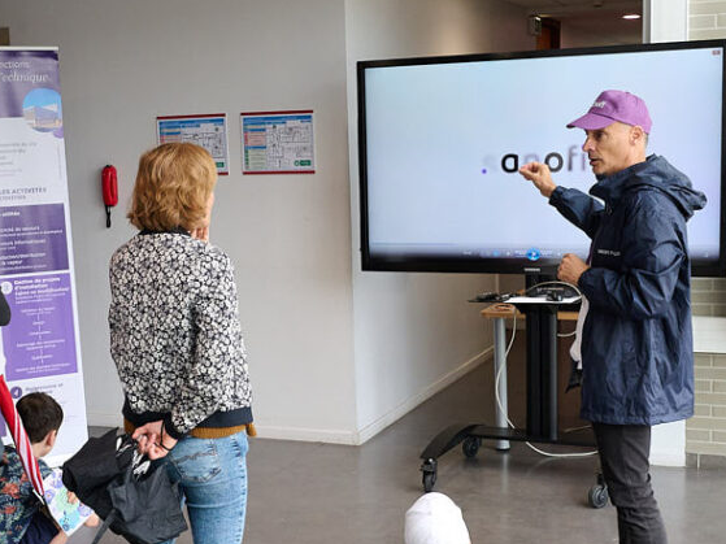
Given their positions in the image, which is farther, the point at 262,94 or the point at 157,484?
the point at 262,94

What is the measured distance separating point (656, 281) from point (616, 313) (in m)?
0.15

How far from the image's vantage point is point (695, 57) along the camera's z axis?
4868 millimetres

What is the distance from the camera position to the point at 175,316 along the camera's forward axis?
2.56 m

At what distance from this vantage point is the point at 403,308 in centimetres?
648

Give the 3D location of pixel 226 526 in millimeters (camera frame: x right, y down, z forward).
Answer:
(-325, 608, 2676)

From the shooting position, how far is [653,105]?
4.93m

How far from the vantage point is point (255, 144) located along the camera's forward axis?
5.84 m

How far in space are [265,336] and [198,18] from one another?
1.68 m

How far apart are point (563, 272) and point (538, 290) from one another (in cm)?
196

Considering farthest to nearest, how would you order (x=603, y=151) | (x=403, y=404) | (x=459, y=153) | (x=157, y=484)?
1. (x=403, y=404)
2. (x=459, y=153)
3. (x=603, y=151)
4. (x=157, y=484)

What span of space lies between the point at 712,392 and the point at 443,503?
2.74 meters

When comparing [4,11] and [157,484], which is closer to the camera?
[157,484]

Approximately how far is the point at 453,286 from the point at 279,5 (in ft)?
8.12

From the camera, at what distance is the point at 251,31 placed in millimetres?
5782

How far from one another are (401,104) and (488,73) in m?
0.43

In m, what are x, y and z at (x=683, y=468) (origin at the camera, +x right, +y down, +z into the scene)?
(1.48, 0.91, 5.26)

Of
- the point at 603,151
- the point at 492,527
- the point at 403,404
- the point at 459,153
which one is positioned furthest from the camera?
the point at 403,404

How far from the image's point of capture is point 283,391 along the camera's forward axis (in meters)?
5.93

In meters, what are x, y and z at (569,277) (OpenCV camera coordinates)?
(0.60, 0.02, 3.35)

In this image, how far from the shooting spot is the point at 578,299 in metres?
5.07

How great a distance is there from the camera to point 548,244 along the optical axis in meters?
5.17

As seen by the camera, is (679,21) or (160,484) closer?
(160,484)
